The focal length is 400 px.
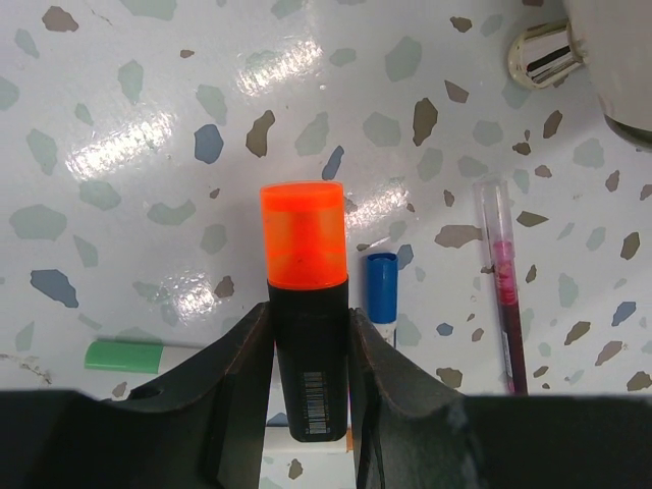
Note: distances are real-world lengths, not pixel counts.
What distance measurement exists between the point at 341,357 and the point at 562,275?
14.9 centimetres

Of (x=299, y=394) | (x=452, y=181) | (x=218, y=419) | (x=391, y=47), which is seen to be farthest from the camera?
(x=452, y=181)

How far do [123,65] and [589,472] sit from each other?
17.9 cm

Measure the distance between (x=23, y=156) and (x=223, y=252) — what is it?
84mm

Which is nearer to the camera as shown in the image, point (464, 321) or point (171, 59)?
point (171, 59)

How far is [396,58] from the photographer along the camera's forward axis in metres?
0.171

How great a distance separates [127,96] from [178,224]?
54 mm

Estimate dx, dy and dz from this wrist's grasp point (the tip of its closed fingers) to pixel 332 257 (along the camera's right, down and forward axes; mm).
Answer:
(8, -21, -21)

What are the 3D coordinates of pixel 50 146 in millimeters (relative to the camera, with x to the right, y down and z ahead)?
(-110, -40, 153)

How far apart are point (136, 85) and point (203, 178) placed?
1.70 inches

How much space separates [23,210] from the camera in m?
0.157

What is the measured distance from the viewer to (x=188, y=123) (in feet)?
0.529

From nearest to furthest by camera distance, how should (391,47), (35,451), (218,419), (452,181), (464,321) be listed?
(35,451) < (218,419) < (391,47) < (452,181) < (464,321)

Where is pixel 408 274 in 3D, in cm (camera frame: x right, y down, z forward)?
(3.8, 1.3, 20.0)

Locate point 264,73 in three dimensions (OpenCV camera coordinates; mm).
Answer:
(-28, -71, 162)

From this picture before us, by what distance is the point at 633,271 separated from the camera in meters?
0.229

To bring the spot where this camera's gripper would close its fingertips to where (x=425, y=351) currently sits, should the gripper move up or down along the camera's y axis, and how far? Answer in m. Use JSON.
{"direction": "down", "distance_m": 0.032}

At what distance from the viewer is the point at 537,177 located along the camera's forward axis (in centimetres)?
20.0

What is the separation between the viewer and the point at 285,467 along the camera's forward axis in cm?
21.6

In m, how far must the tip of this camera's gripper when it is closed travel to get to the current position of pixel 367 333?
0.042

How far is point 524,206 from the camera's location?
0.203m

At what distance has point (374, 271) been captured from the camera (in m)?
0.184

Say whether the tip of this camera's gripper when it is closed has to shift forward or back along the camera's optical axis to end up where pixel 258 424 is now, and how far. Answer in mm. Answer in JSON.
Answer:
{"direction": "back", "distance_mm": 50}

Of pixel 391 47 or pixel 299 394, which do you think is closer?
pixel 299 394

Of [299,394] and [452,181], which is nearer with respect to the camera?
[299,394]

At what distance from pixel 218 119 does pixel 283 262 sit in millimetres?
75

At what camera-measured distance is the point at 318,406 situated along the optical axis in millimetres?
147
